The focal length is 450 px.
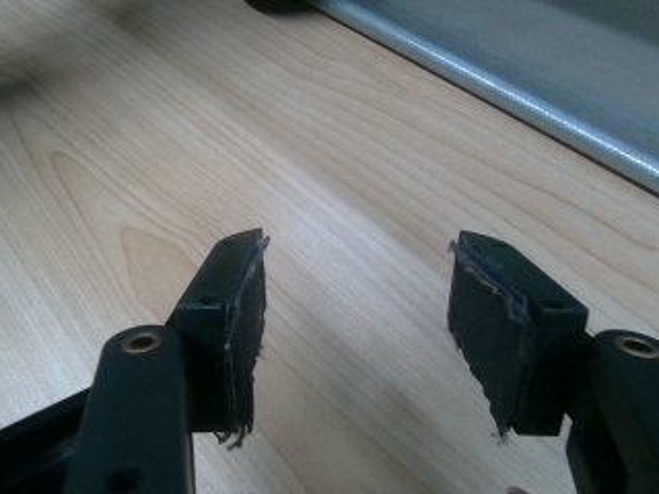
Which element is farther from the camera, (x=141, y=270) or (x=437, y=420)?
(x=141, y=270)

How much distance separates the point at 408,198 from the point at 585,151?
77 millimetres

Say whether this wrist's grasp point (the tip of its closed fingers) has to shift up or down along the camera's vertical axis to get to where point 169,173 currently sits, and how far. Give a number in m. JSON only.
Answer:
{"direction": "up", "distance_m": 0.039}

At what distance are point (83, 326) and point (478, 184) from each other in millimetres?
157

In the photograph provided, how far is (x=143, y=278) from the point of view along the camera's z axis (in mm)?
161

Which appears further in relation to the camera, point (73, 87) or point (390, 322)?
point (73, 87)

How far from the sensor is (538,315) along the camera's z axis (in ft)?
0.24

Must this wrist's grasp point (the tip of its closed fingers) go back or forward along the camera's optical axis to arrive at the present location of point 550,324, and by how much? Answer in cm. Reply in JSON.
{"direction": "back", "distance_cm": 3.9}

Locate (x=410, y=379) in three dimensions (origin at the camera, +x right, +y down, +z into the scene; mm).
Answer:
(26, 42, 142)

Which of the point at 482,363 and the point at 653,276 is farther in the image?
the point at 653,276

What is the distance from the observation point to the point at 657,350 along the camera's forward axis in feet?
0.23

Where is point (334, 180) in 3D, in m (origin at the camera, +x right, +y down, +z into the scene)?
(0.002, -0.027, 0.184)

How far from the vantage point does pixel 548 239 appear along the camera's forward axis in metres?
0.17

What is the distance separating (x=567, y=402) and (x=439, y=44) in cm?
19.0

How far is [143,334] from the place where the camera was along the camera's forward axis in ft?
0.23

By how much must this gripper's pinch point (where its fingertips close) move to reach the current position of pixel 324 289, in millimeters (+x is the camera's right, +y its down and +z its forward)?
(-7, 6, 45)

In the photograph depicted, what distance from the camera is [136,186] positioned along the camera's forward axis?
0.602 feet

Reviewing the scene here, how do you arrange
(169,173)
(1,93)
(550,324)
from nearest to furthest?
(550,324)
(169,173)
(1,93)

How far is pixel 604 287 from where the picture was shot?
15.8 cm

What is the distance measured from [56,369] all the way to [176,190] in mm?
79

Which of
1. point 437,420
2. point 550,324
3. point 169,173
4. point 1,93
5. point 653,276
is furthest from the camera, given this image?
point 1,93

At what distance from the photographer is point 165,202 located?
179mm

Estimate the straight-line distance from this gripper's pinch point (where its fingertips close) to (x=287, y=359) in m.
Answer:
0.05

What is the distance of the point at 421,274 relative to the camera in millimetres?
161

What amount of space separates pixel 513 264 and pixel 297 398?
0.08 meters

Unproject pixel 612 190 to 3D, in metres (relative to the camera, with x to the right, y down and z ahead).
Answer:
(0.111, -0.022, 0.179)

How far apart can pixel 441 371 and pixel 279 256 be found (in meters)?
0.07
